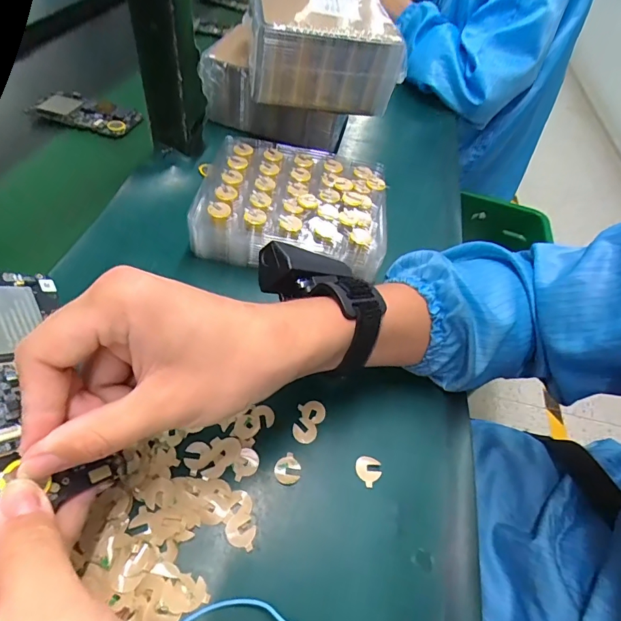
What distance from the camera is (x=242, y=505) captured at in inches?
9.94

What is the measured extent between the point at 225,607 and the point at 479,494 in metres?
0.315

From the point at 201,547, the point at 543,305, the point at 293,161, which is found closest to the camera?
the point at 201,547

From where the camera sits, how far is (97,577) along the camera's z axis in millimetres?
218

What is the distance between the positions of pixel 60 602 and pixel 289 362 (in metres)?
0.128

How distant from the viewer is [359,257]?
36.1cm

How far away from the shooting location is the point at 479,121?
2.343 feet

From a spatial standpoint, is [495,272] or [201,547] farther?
[495,272]

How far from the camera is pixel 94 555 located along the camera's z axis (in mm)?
223

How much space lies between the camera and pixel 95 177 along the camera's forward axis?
1.525ft

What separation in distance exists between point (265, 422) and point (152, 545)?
3.83 inches

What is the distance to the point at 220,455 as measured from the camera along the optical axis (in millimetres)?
269

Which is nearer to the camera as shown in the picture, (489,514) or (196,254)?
(196,254)

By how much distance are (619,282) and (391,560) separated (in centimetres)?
23.3

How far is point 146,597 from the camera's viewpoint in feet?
0.711

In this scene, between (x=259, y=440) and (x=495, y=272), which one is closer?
(x=259, y=440)

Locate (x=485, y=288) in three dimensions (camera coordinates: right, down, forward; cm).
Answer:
(13.1, -1.7, 30.6)

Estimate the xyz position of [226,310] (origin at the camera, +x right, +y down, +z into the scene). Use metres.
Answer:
(-0.042, 0.000, 0.203)

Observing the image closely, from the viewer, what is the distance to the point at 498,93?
0.662 m

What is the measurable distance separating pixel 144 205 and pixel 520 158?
41.48 inches

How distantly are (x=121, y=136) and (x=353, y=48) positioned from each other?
0.947ft

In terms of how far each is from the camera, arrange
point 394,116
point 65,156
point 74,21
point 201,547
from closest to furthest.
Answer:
point 201,547 < point 65,156 < point 394,116 < point 74,21

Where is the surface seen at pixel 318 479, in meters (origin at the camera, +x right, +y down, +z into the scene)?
(0.005, 0.113, 0.271)
